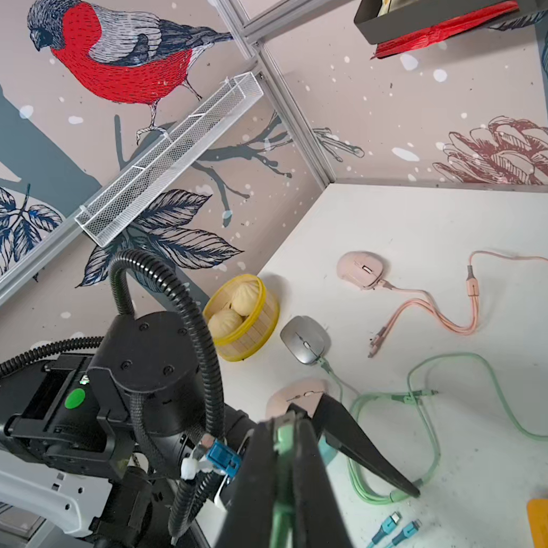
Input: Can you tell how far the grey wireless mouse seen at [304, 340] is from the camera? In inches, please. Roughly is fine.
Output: Approx. 25 inches
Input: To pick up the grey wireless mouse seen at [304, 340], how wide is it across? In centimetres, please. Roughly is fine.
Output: Approx. 9 centimetres
